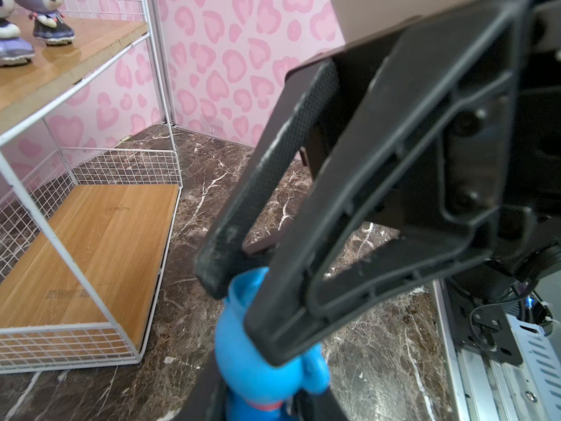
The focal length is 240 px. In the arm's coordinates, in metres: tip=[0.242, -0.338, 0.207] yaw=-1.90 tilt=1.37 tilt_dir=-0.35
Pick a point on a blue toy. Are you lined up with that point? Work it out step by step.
Blue toy: at (262, 385)
Going straight down, the gripper lands at: (261, 342)
Gap right in the image: about -0.001 m
Gap up in the image: about -0.024 m
Image right, in the arm's axes = (cos(yaw), sin(yaw)) = (cos(-1.90), sin(-1.90)) = (-0.323, -0.946)
Image up, in the arm's axes = (-sin(yaw), cos(yaw)) = (0.946, -0.323)
Move = gap right * image right + gap up * image up = -0.001 * (-0.323, -0.946) + (-0.024) * (0.946, -0.323) = (-0.022, 0.009) m
Goal = tip + move = (0.242, -0.338) + (-0.022, 0.009) = (0.220, -0.329) m
Length of the move = sqrt((-0.022)^2 + 0.009^2) = 0.024 m
Lined up (within 0.02 m)? 0.024 >= 0.02, so no
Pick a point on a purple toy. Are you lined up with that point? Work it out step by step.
Purple toy: at (52, 29)
Going straight down, the gripper lands at: (261, 342)
Gap right in the image: about -0.174 m
Gap up in the image: about 0.191 m
Image right, in the arm's axes = (cos(yaw), sin(yaw)) = (cos(-1.90), sin(-1.90)) = (-0.323, -0.946)
Image up, in the arm's axes = (-sin(yaw), cos(yaw)) = (0.946, -0.323)
Move = gap right * image right + gap up * image up = -0.174 * (-0.323, -0.946) + 0.191 * (0.946, -0.323) = (0.237, 0.103) m
Goal = tip + move = (0.242, -0.338) + (0.237, 0.103) = (0.479, -0.235) m
Length of the move = sqrt(0.237^2 + 0.103^2) = 0.258 m
Lined up (within 0.02 m)? 0.258 >= 0.02, so no
